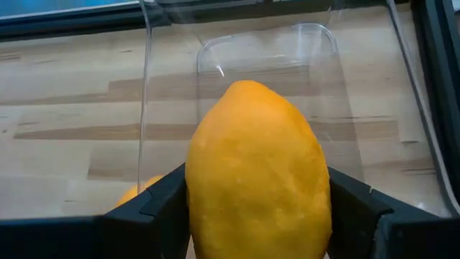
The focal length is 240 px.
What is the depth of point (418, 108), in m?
0.21
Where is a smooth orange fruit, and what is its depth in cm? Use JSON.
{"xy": [256, 173], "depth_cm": 7.1}
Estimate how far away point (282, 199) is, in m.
0.07
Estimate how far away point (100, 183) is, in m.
0.24
